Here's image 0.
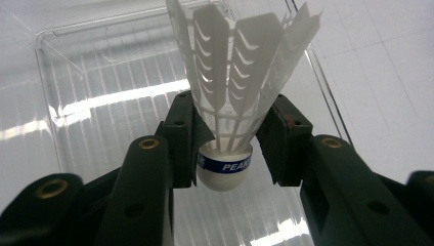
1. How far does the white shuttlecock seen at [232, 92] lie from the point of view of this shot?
3.2 in
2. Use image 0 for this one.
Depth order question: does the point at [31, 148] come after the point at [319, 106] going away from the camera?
no
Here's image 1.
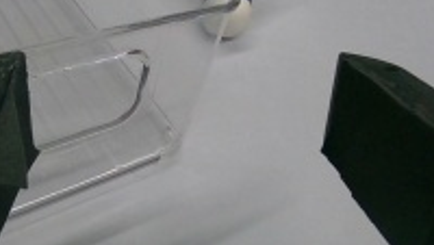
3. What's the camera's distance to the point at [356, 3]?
13.3 in
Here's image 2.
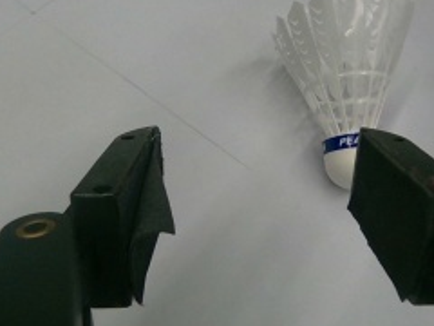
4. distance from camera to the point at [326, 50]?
6.4 in
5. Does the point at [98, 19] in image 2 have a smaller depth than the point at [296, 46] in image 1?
yes
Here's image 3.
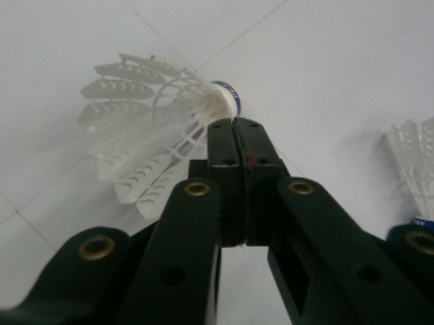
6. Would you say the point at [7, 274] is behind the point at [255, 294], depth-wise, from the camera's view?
no
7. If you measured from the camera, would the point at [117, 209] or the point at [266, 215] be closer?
the point at [266, 215]
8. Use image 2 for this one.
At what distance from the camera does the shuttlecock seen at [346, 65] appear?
6.3 in
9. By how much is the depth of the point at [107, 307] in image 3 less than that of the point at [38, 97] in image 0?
4.2 in
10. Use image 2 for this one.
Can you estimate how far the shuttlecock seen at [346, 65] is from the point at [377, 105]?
0.9 in
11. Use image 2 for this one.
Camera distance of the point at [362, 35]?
6.3 in
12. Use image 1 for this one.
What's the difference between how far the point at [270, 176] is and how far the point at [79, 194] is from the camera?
1.4 in
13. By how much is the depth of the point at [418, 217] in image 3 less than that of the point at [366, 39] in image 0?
1.0 in
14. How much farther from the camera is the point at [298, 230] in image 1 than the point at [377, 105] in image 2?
1.1 in
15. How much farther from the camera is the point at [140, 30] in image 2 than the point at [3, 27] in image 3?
2.0 in
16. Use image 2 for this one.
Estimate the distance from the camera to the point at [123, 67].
7.8 in
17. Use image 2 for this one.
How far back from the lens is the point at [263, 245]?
6.5 in
